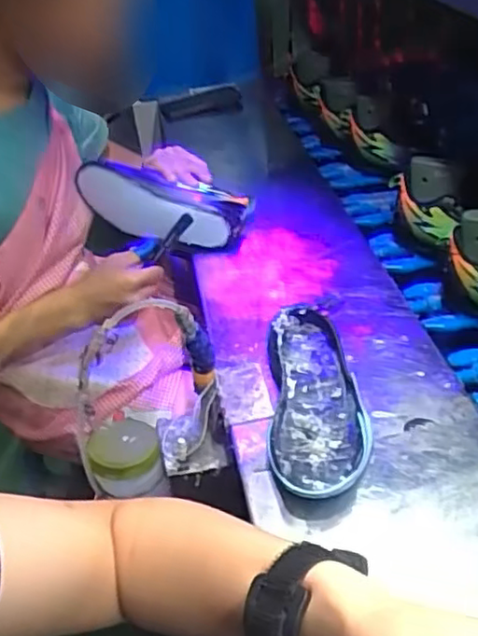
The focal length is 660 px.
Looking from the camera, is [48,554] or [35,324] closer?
[48,554]

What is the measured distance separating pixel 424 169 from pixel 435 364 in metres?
0.31

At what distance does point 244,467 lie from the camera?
61.2 cm

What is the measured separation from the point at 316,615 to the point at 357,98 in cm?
104.7

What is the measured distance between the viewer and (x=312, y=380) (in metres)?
0.67

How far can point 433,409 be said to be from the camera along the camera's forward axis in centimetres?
64.3

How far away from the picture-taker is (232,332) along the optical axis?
30.63 inches

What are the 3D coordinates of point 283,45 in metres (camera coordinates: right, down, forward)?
(0.095, -0.581, 1.442)

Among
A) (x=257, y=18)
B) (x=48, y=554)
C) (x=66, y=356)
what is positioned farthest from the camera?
(x=257, y=18)

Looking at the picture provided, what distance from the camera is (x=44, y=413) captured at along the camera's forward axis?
894 mm

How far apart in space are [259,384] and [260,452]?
94 mm

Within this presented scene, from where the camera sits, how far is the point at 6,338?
0.79 meters

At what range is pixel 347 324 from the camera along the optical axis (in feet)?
2.52

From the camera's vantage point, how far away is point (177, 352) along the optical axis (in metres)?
0.96

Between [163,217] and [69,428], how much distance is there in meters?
0.32

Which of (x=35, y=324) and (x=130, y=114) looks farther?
(x=130, y=114)

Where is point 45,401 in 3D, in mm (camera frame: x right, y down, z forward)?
(-262, 113, 886)

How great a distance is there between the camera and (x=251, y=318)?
800mm

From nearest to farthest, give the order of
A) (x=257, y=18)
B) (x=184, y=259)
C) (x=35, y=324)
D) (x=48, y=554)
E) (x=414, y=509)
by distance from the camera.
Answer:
(x=48, y=554) < (x=414, y=509) < (x=35, y=324) < (x=184, y=259) < (x=257, y=18)

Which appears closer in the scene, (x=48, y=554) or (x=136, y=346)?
(x=48, y=554)

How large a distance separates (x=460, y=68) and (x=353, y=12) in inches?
17.79

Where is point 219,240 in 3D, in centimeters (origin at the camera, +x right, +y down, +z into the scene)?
(-2.6, -10.5, 90.0)

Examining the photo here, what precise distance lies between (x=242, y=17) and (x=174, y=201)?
2.558 feet
